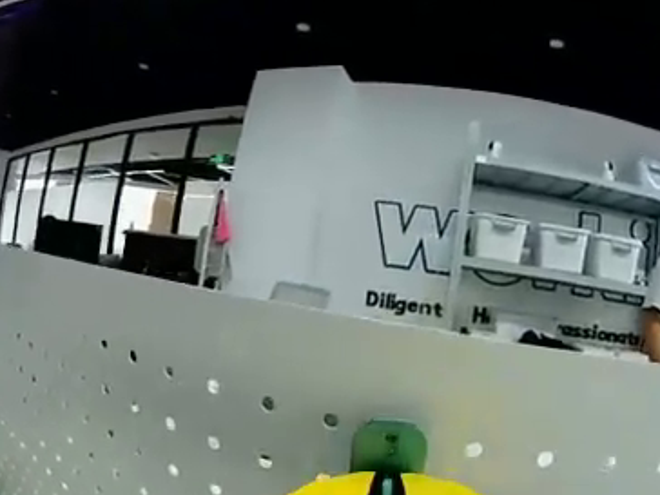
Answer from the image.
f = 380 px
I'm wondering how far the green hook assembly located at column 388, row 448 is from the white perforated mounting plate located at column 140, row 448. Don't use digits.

thirteen centimetres

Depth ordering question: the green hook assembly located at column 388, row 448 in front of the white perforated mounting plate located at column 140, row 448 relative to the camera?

yes

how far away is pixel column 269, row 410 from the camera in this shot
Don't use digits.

thirteen centimetres

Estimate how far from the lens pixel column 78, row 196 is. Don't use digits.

four hundred thirty centimetres

